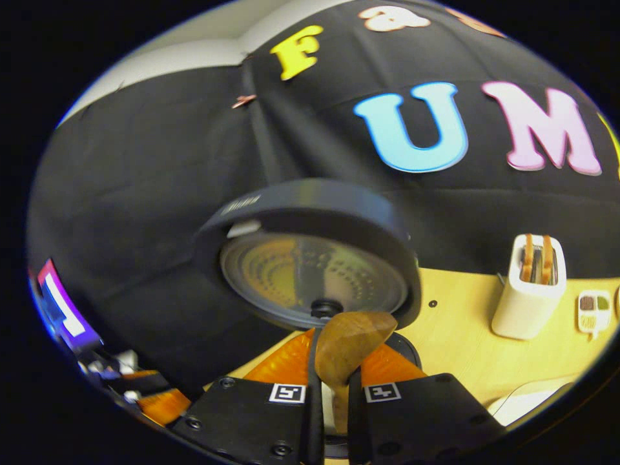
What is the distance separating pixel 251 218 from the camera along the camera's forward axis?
0.407 feet

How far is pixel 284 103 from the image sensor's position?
684 mm

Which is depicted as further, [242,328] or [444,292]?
[242,328]

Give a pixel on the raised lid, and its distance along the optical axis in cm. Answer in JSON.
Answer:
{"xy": [312, 258], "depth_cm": 17.4}

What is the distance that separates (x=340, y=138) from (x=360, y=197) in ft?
2.167

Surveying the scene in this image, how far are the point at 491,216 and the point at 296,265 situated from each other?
0.730 m

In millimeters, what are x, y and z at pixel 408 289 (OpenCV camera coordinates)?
(82, 55, 155)

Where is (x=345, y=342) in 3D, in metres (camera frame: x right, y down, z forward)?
(0.015, 0.056, 0.080)

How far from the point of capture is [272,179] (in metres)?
0.900

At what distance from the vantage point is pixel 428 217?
0.646 meters

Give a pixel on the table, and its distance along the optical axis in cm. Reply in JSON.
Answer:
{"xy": [454, 342], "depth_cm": 29.4}

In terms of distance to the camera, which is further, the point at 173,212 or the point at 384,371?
the point at 173,212

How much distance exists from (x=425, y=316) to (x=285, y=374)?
471 millimetres

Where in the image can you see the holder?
[528, 294]

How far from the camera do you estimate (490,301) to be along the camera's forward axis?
34.1 centimetres

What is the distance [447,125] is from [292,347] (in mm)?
727

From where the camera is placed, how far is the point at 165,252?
794 millimetres

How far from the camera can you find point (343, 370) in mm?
76

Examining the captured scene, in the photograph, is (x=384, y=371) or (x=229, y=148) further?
(x=229, y=148)

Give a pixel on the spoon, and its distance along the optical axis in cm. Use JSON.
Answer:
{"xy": [351, 349], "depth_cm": 7.9}

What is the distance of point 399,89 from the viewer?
0.470 metres

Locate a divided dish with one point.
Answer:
(593,307)
